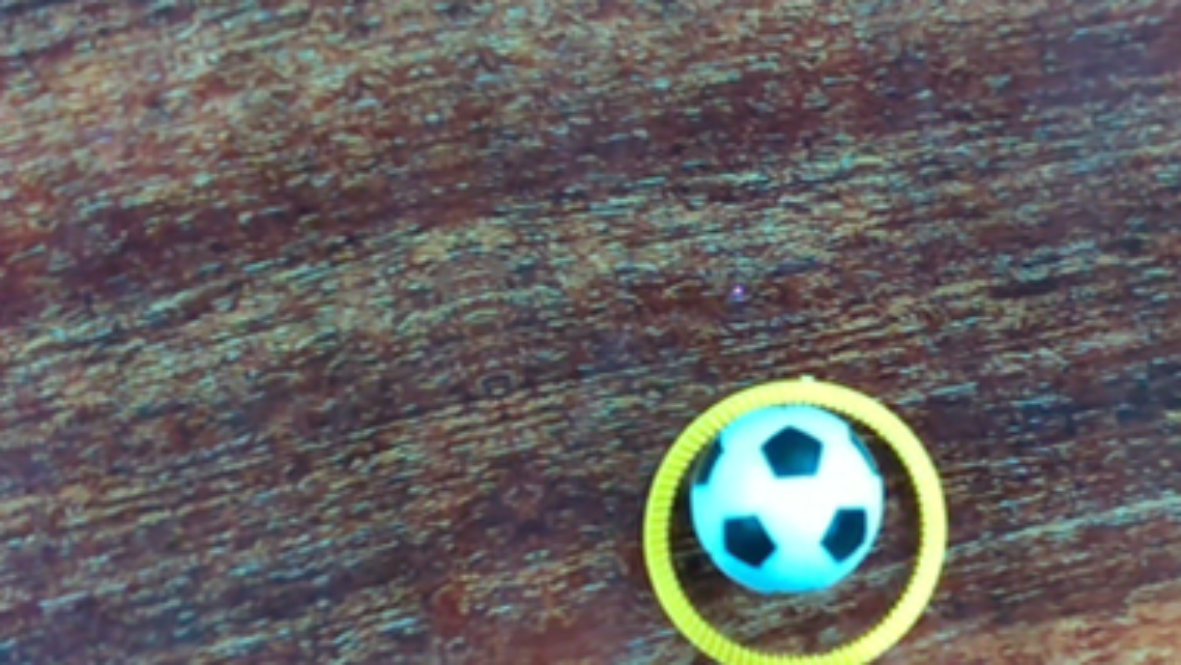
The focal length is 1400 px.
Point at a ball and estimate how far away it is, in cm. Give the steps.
Position in the image: (781, 480)
Edge pixels: (691, 498), (884, 498)
Size in the image = 884 − 691 = 193 px
Real size ≈ 3.4 cm
Depth = focal length × real size ÷ size in the image = 1400 × 3.4 ÷ 193 = 24.7 cm
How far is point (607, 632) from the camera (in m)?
0.273
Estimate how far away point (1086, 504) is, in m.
0.279
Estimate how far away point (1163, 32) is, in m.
0.277
